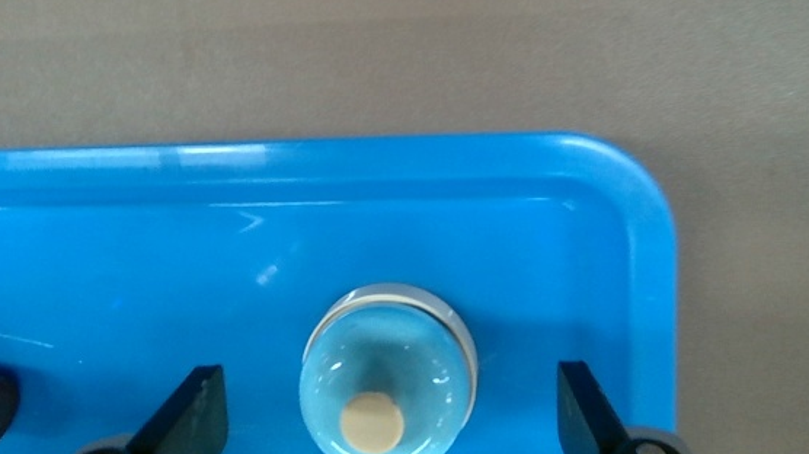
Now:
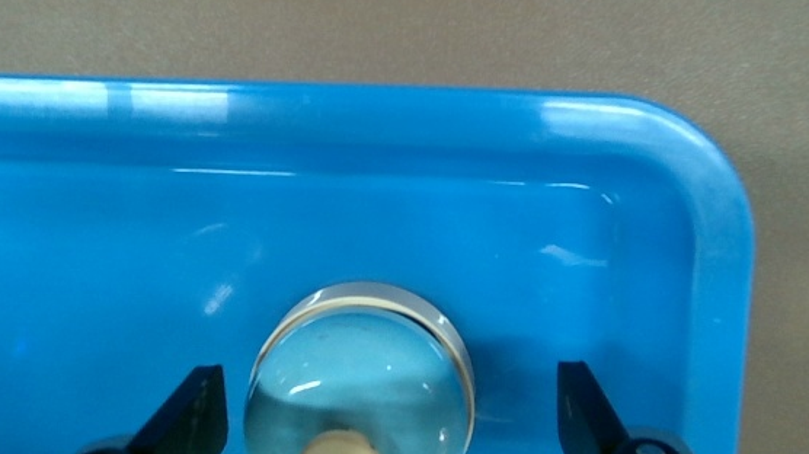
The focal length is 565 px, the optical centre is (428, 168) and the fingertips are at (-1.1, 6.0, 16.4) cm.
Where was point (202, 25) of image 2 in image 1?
[249, 92]
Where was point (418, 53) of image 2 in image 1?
[415, 102]
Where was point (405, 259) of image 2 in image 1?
[416, 263]
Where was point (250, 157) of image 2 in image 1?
[285, 192]
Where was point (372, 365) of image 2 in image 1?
[392, 346]
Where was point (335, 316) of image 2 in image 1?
[364, 310]
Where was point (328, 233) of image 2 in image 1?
[354, 246]
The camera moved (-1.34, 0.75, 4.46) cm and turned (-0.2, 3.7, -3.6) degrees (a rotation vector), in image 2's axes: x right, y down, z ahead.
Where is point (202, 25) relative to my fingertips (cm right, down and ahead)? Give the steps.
Match in image 1: (249, 92)
Lens distortion: small
Without the rotation = (249, 92) rotated by (0.2, -3.7, 3.6) degrees = (213, 76)
Disparity in y = 76 − 25 = 51 px
Pixels from centre = 76 − 168 = -92 px
Depth = (focal length × move down − pixels from centre × move ahead) ÷ disparity = (565 × 0.75 − (-92) × 4.46) ÷ 51 = (423.75 − (-410.32)) ÷ 51 = 834.07 ÷ 51 = 16.4 cm
Right of the camera = (x − centre x) × depth ÷ focal length = (202 − 428) × 16.4 ÷ 565 = -6.6 cm
Down from the camera = (y − centre y) × depth ÷ focal length = (25 − 168) × 16.4 ÷ 565 = -4.2 cm
From the fingertips = (right, down, depth) − fingertips = (-6.6, -4.2, 16.4) − (-1.1, 6.0, 16.4) = (-5.5, -10.2, 0.0) cm
Between the fingers? no
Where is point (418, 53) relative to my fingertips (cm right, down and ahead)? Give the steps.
Match in image 1: (415, 102)
Lens distortion: small
Without the rotation = (415, 102) rotated by (0.2, -3.7, 3.6) degrees = (383, 98)
Disparity in y = 98 − 53 = 45 px
Pixels from centre = 98 − 168 = -70 px
Depth = (focal length × move down − pixels from centre × move ahead) ÷ disparity = (565 × 0.75 − (-70) × 4.46) ÷ 45 = (423.75 − (-312.2)) ÷ 45 = 735.95 ÷ 45 = 16.4 cm
Right of the camera = (x − centre x) × depth ÷ focal length = (418 − 428) × 16.4 ÷ 565 = -0.3 cm
Down from the camera = (y − centre y) × depth ÷ focal length = (53 − 168) × 16.4 ÷ 565 = -3.3 cm
From the fingertips = (right, down, depth) − fingertips = (-0.3, -3.3, 16.4) − (-1.1, 6.0, 16.4) = (0.8, -9.3, 0.0) cm
Between the fingers? no
